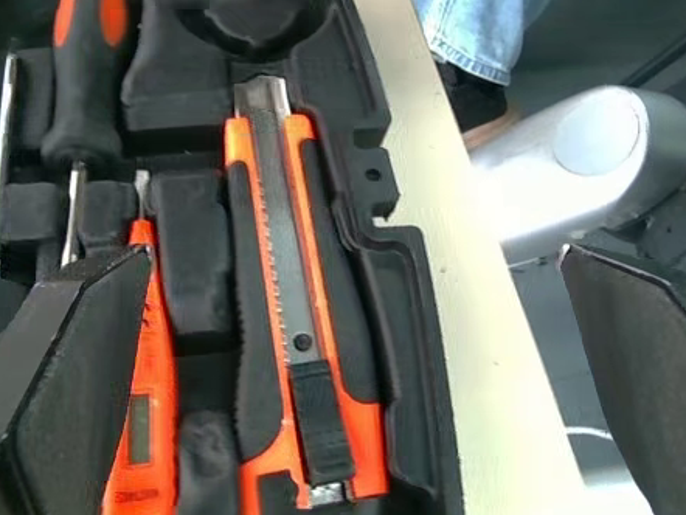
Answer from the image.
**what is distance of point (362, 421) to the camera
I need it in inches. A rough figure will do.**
about 6 inches

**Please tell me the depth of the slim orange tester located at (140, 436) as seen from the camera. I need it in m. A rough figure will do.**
about 0.15 meters

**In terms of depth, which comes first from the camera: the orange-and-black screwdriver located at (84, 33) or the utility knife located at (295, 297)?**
the utility knife

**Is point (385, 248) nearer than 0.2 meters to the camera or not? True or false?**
true

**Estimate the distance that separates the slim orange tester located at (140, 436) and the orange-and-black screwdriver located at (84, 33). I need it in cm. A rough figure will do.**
about 14 centimeters

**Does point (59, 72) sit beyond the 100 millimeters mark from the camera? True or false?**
true

